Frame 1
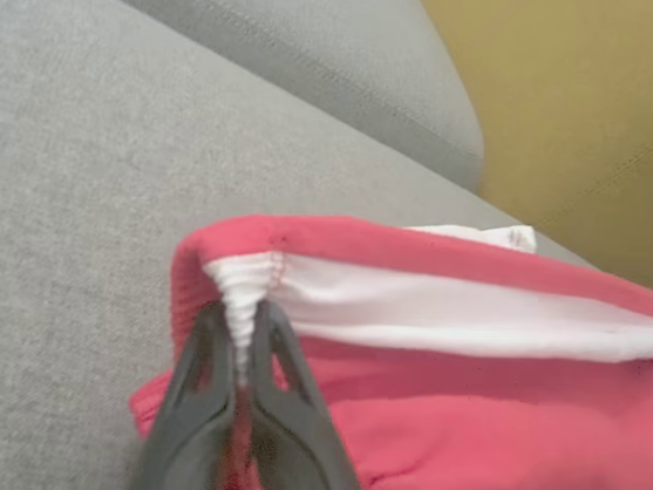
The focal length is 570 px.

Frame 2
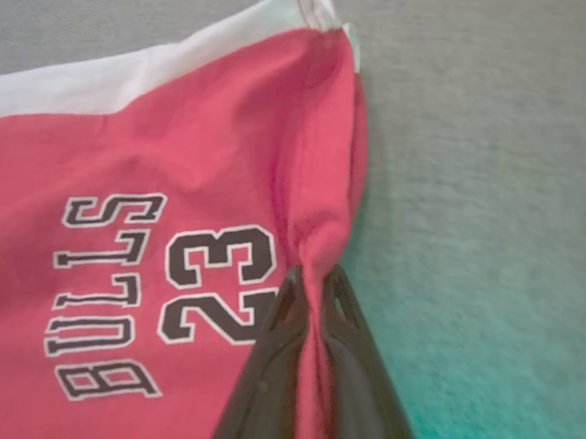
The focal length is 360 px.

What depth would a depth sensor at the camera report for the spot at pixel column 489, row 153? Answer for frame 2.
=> 12.2 centimeters
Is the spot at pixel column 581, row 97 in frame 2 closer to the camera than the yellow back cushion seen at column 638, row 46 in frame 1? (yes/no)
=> yes
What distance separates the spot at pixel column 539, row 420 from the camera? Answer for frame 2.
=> 8.7 centimeters
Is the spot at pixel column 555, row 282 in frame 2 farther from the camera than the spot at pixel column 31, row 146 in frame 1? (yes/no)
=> no
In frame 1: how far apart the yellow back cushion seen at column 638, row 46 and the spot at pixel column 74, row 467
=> 69.8 centimeters
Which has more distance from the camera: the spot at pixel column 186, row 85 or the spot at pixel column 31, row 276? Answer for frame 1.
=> the spot at pixel column 186, row 85
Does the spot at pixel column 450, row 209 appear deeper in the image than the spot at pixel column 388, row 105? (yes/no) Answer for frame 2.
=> no
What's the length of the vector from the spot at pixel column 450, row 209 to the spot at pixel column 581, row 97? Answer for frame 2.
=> 6.9 centimeters
